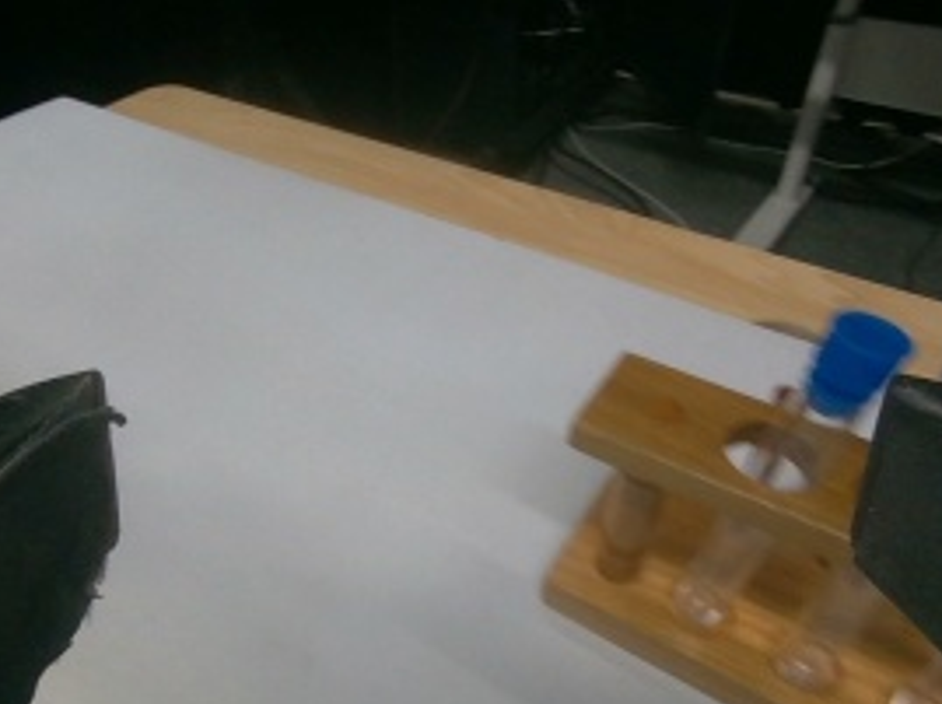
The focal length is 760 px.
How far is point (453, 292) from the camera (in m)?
0.383
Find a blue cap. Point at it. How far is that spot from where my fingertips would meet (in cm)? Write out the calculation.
Where the fingertips would meet: at (465, 403), depth ≈ 11.2 cm
Blue cap: at (866, 344), depth ≈ 15.3 cm
Ahead = object depth − fingertip depth = 15.3 − 11.2 = 4.1 cm
Right of the fingertips ≈ 8.4 cm
Down from the fingertips ≈ -0.9 cm
Distance = √(ahead² + right² + down²) = √(4.1² + 8.4² + (-0.9)²) = 9.4 cm
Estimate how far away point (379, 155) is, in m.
0.550
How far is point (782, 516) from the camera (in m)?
0.172
